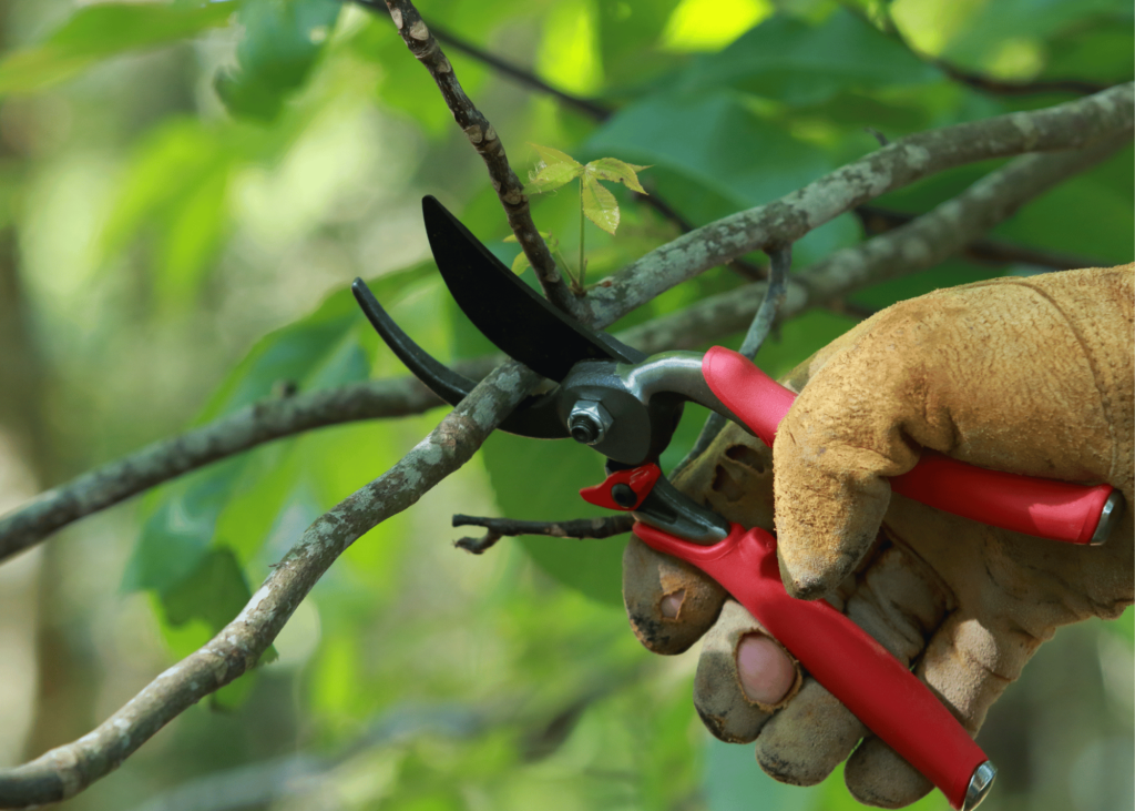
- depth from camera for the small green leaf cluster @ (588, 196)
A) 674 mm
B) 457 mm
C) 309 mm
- C)
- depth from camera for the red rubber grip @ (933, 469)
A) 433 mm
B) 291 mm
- B)
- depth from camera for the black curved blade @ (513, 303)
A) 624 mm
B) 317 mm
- B)
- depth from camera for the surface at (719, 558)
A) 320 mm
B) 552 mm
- A)
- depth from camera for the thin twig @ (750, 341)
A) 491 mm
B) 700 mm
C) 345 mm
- C)
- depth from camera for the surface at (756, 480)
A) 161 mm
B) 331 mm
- B)
